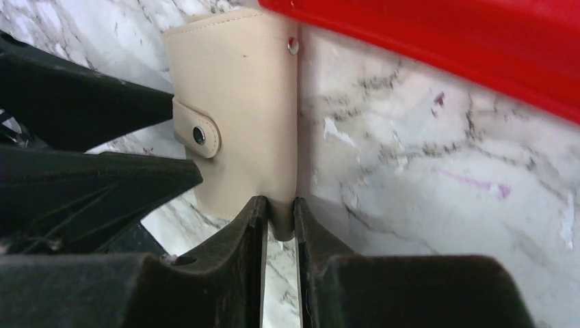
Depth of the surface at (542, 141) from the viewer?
Approx. 0.095 meters
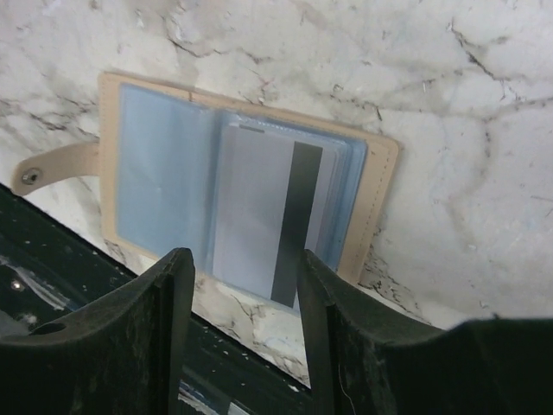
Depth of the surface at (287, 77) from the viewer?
Approx. 0.168 meters
